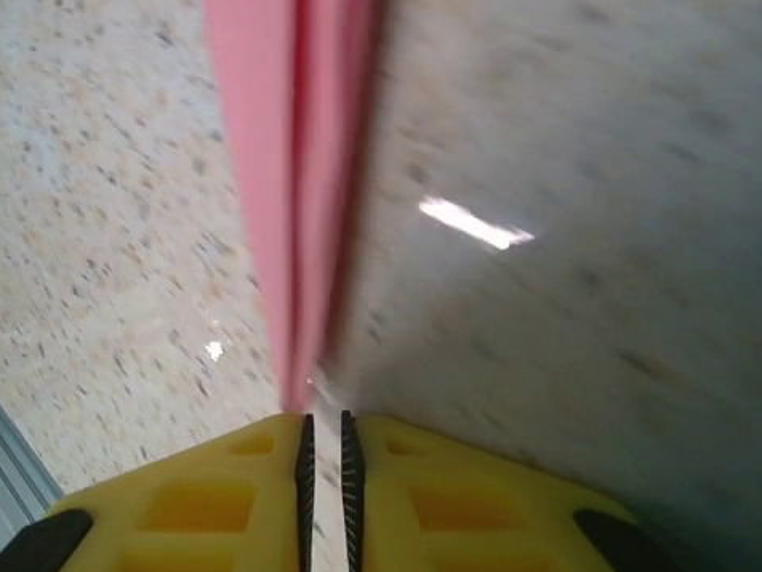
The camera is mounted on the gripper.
The paper at x=287, y=61 lies roughly 0.06 meters from the fingertips.
